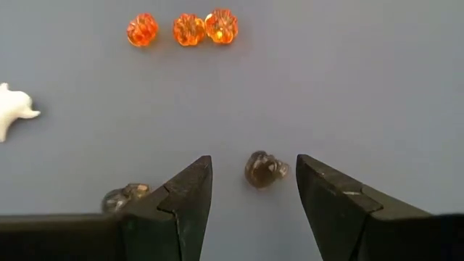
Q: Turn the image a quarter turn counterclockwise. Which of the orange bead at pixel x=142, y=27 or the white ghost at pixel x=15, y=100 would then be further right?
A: The white ghost
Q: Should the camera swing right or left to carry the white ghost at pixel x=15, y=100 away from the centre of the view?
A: Right
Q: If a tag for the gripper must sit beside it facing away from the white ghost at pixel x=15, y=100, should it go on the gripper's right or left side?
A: Right
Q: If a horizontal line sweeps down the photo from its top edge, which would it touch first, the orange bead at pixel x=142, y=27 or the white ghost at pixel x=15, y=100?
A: The orange bead
